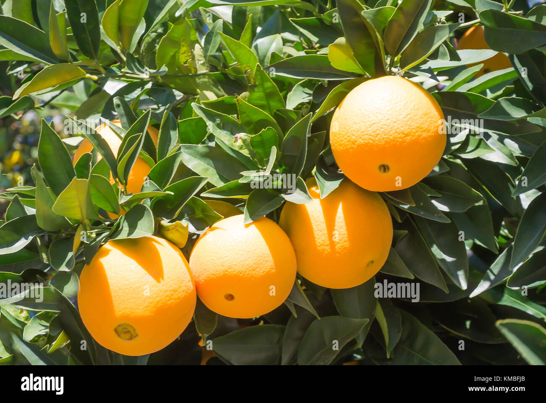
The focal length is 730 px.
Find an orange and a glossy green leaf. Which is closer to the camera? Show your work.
Orange: at (137, 295), depth ≈ 45.3 cm
Glossy green leaf: at (251, 345), depth ≈ 54.9 cm
Comparison: 45.3 < 54.9
Closer: orange
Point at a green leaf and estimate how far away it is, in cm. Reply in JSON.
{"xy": [307, 67], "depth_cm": 50.2}
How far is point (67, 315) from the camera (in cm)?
50.9
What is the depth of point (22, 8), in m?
0.544
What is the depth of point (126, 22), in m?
0.538
